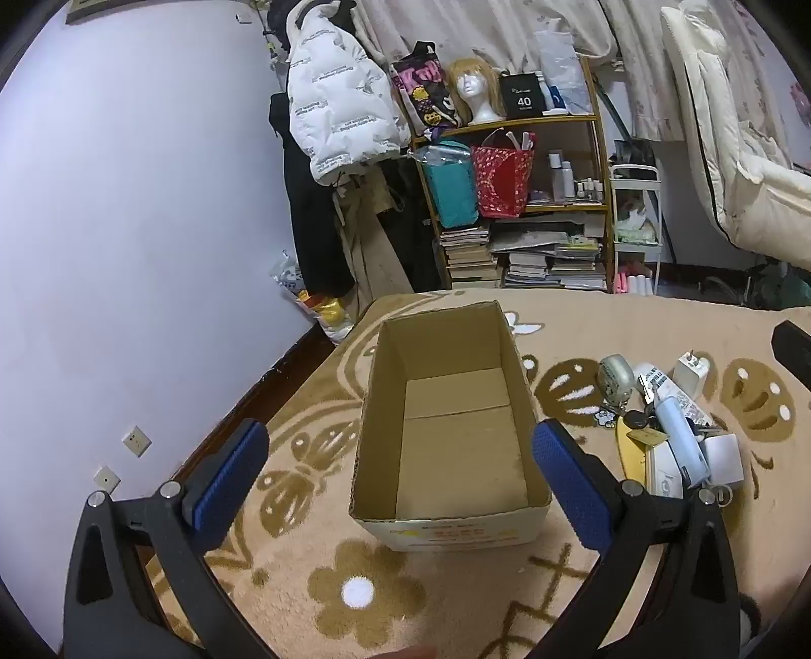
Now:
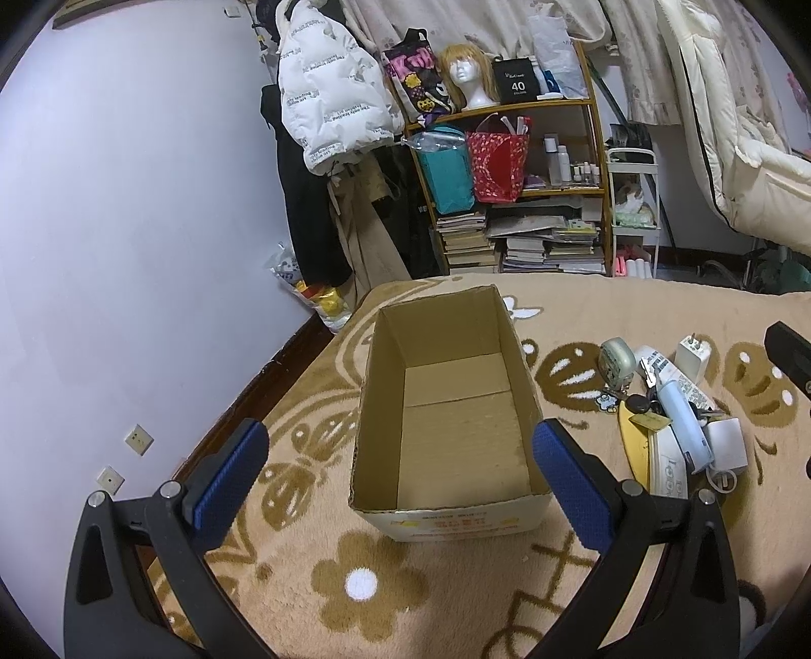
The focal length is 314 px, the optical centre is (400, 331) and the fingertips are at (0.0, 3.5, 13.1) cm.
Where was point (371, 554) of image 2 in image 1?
[368, 562]
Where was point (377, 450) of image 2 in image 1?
[377, 460]
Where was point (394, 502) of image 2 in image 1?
[392, 511]
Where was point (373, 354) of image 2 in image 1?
[375, 365]
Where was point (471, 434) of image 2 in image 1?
[470, 447]
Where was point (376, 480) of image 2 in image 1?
[375, 489]
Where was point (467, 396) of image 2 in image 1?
[467, 409]
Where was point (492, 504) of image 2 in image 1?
[491, 515]
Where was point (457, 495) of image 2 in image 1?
[455, 507]
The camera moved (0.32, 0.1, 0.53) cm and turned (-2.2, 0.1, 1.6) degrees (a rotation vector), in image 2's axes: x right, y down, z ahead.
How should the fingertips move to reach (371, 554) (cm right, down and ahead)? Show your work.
In image 1: (368, 562)
Lens distortion: too large to triangulate
Depth ≈ 25.1 cm
Right of the camera ≈ -2.9 cm
Down from the camera ≈ 22.1 cm
Offset = (right, down, depth) - fingertips = (-2.9, 22.1, 25.1) - (0.0, 3.5, 13.1) = (-2.9, 18.6, 12.0) cm
Would closing now pinch that exact spot? no
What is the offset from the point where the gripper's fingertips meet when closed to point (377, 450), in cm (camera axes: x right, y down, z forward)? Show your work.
In image 1: (377, 460)
Lens distortion: small
Without the rotation = (377, 460) rotated by (2.2, -0.1, -1.6) degrees = (380, 447)
Disparity in x = 380 - 377 = 3 px, too small to triangulate
Depth ≈ 27.3 cm
Right of the camera ≈ -2.1 cm
Down from the camera ≈ 11.0 cm
Offset = (right, down, depth) - fingertips = (-2.1, 11.0, 27.3) - (0.0, 3.5, 13.1) = (-2.1, 7.5, 14.2) cm
Would closing now pinch that exact spot? no
